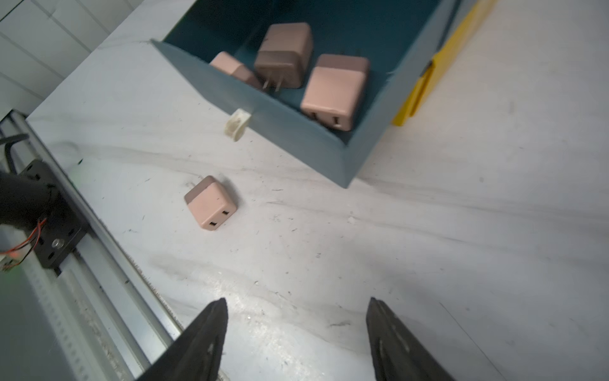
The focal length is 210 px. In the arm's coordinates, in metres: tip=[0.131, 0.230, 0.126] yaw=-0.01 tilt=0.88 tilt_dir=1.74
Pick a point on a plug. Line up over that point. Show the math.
Plug: at (286, 48)
Going straight down, the gripper lands at: (325, 299)
Offset right in the picture ~ -0.013 m
Offset up in the picture ~ 0.179 m
Picture right, in the arm's axes = (cos(yaw), sin(yaw)) = (cos(-0.01), sin(-0.01)) = (1.000, -0.010)
Picture up, in the arm's axes = (-sin(yaw), cos(yaw)) = (0.010, 1.000)
Move = offset right * picture right + offset up * picture up = -0.013 * (1.000, -0.010) + 0.179 * (0.010, 1.000) = (-0.011, 0.179) m
New position = tip + move = (0.131, 0.230) + (-0.011, 0.179) = (0.120, 0.409) m
Distance to move = sqrt((-0.011)**2 + 0.179**2) = 0.179 m
Lined up before the move (within 0.02 m)? 0.179 >= 0.02, so no
